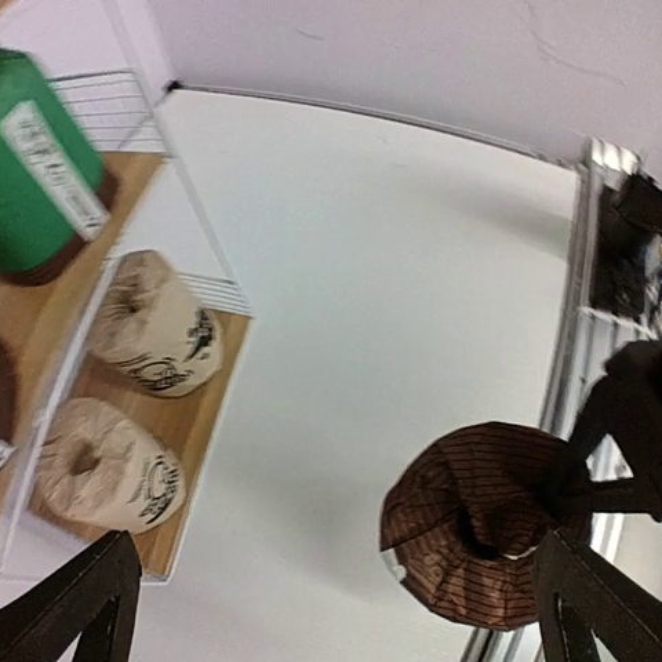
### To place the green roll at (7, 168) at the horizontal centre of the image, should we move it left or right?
right

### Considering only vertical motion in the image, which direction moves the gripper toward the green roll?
up

